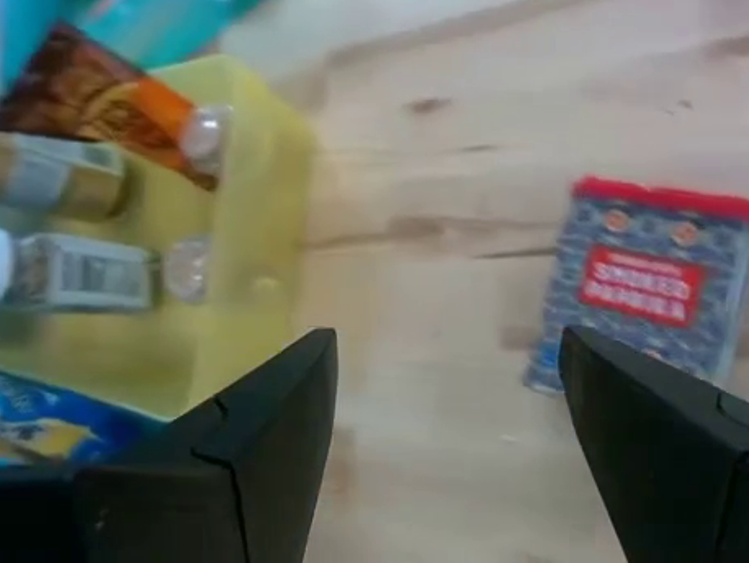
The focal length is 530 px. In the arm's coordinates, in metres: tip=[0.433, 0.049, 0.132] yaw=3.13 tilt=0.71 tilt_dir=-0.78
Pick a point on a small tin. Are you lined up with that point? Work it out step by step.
Small tin: pixel (650, 285)
Spot straight below the gripper: (606, 338)
Gap right in the picture: about 0.024 m
Gap up in the picture: about 0.019 m
Picture right, in the arm's axes = (cos(yaw), sin(yaw)) = (cos(3.13), sin(3.13)) = (-1.000, 0.012)
Picture up, in the arm's axes = (-sin(yaw), cos(yaw)) = (-0.012, -1.000)
Move = gap right * picture right + gap up * picture up = 0.024 * (-1.000, 0.012) + 0.019 * (-0.012, -1.000) = (-0.024, -0.019) m
New position = tip + move = (0.433, 0.049) + (-0.024, -0.019) = (0.409, 0.030) m
Distance to move = sqrt((-0.024)^2 + (-0.019)^2) = 0.031 m
Lined up (within 0.02 m)? 0.031 >= 0.02, so no
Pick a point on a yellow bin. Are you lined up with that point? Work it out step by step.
Yellow bin: pixel (257, 220)
Spot straight below the gripper: (606, 338)
Gap right in the picture: about -0.166 m
Gap up in the picture: about 0.061 m
Picture right, in the arm's axes = (cos(yaw), sin(yaw)) = (cos(3.13), sin(3.13)) = (-1.000, 0.012)
Picture up, in the arm's axes = (-sin(yaw), cos(yaw)) = (-0.012, -1.000)
Move = gap right * picture right + gap up * picture up = -0.166 * (-1.000, 0.012) + 0.061 * (-0.012, -1.000) = (0.165, -0.063) m
New position = tip + move = (0.433, 0.049) + (0.165, -0.063) = (0.598, -0.014) m
Distance to move = sqrt(0.165^2 + (-0.063)^2) = 0.177 m
Lined up (within 0.02 m)? 0.177 >= 0.02, so no
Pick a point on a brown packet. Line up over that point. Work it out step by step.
Brown packet: pixel (102, 89)
Spot straight below the gripper: (606, 338)
Gap right in the picture: about -0.224 m
Gap up in the picture: about 0.126 m
Picture right, in the arm's axes = (cos(yaw), sin(yaw)) = (cos(3.13), sin(3.13)) = (-1.000, 0.012)
Picture up, in the arm's axes = (-sin(yaw), cos(yaw)) = (-0.012, -1.000)
Move = gap right * picture right + gap up * picture up = -0.224 * (-1.000, 0.012) + 0.126 * (-0.012, -1.000) = (0.222, -0.129) m
New position = tip + move = (0.433, 0.049) + (0.222, -0.129) = (0.655, -0.080) m
Distance to move = sqrt(0.222^2 + (-0.129)^2) = 0.257 m
Lined up before moving (within 0.02 m)? 0.257 >= 0.02, so no
